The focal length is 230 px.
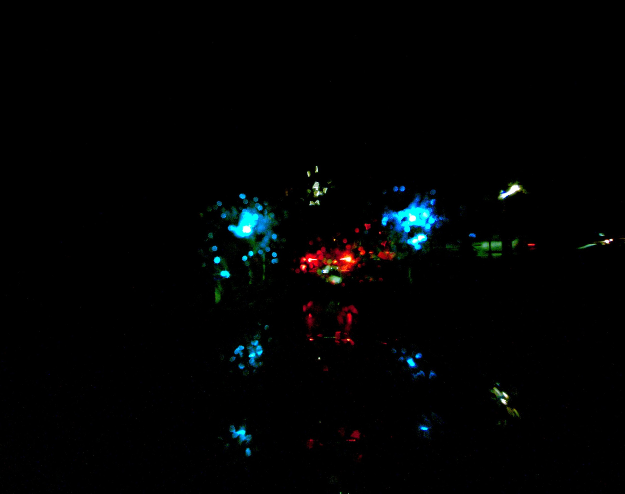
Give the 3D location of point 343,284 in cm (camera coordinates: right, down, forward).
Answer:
(100, 145, 874)

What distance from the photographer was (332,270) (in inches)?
329

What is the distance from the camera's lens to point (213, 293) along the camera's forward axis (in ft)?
24.7

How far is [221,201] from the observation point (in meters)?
22.0

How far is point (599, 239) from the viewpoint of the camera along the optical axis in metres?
31.6

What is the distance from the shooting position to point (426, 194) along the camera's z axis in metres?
8.34

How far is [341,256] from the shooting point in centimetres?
842

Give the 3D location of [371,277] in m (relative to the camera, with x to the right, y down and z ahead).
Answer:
(2.89, 1.65, 12.39)

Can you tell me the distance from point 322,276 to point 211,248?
85.3ft

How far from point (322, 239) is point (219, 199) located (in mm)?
13784

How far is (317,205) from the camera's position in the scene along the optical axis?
30.7 meters

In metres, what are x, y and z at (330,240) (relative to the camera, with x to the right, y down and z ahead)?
(1.82, -0.72, 30.69)

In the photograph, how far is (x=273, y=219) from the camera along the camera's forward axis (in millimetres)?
31239

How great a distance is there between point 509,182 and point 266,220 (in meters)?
25.3

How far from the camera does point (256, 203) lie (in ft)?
104

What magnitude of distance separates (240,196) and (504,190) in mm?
18837
